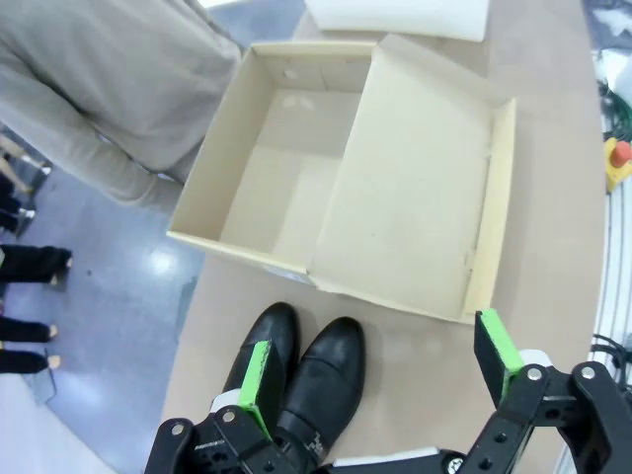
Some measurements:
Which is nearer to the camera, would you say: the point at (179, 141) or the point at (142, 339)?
The point at (179, 141)
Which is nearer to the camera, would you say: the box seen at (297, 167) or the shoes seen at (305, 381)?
The shoes
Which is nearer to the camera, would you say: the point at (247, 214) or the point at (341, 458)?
The point at (341, 458)
